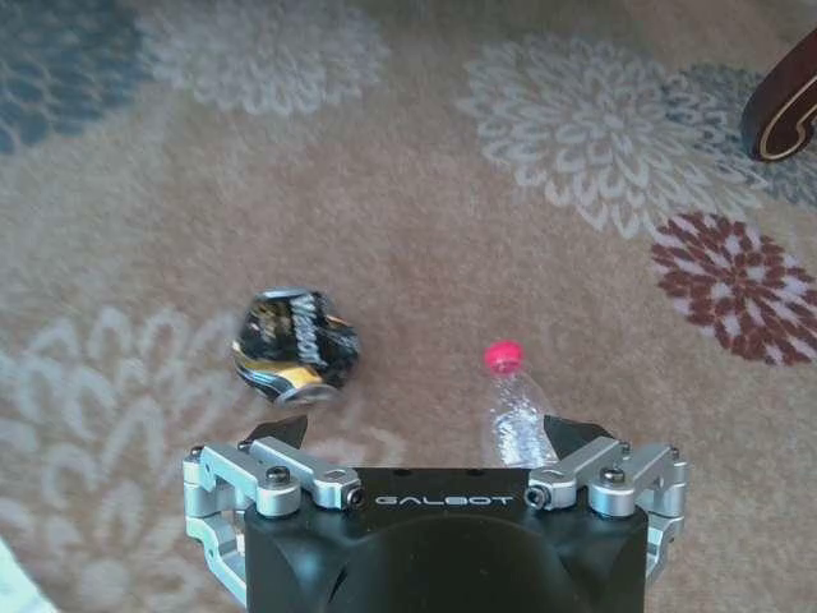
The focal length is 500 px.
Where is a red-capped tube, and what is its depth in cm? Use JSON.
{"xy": [511, 409], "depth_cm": 42.9}
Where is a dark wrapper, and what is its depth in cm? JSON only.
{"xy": [295, 346], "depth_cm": 40.7}
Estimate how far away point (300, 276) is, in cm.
48.4
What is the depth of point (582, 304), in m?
0.519
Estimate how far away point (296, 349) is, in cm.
40.5
